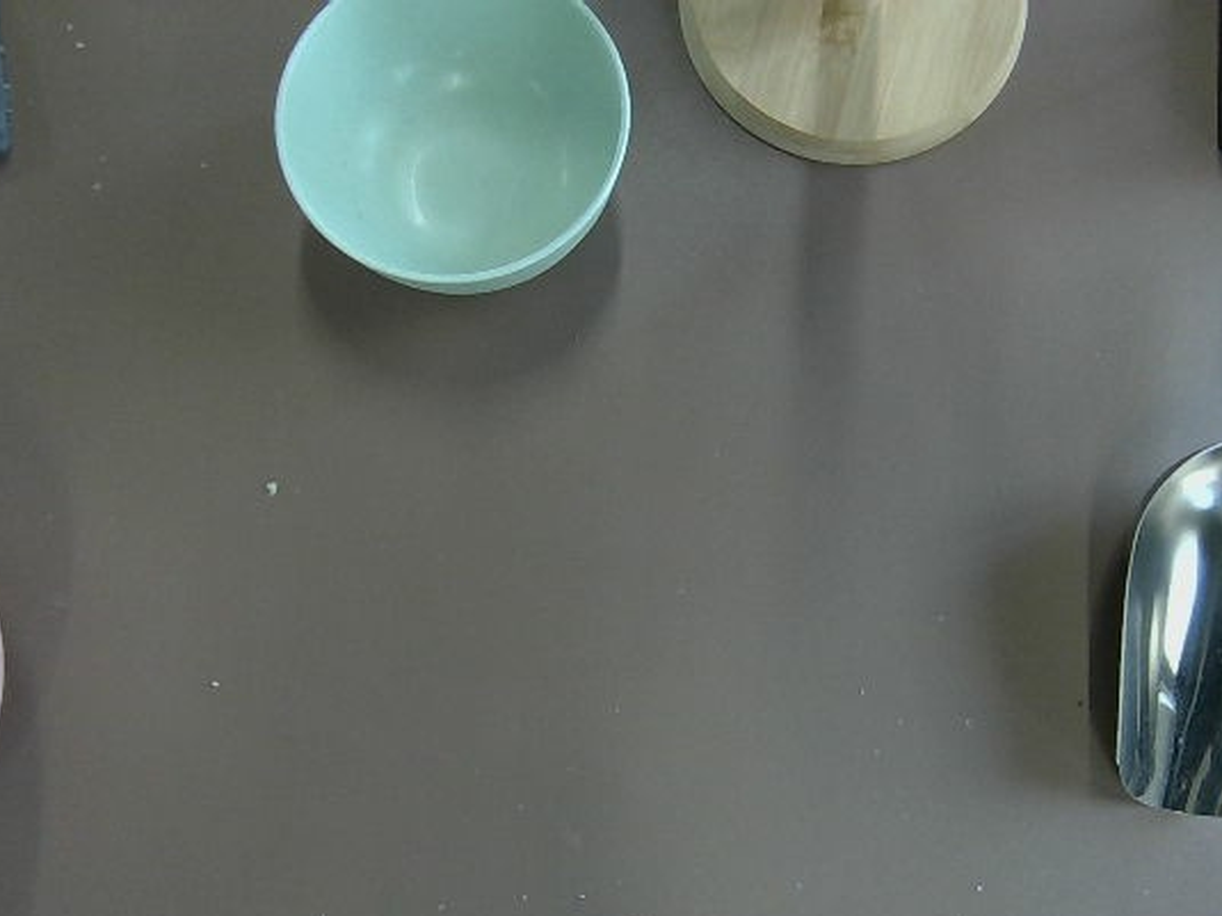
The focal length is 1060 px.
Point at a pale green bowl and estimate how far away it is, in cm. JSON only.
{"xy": [453, 131], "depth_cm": 44.5}
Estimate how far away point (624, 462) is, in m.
0.439
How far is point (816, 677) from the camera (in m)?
0.426
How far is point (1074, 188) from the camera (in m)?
0.455
